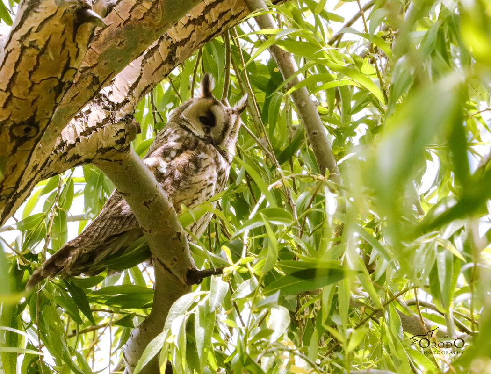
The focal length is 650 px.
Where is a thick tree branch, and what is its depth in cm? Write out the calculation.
Pixel: (158, 243)
Edges: (133, 150), (156, 370)
Size in the image = sqrt((156 - 133)^2 + (370 - 150)^2) = 221 px
Actual size: about 24.4 cm
Distance from the camera = focal length * actual size / size in the image = 650 * 24.4 / 221 = 71.8 cm
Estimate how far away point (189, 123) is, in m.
1.05
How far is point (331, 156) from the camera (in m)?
0.79
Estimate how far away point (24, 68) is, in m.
0.54
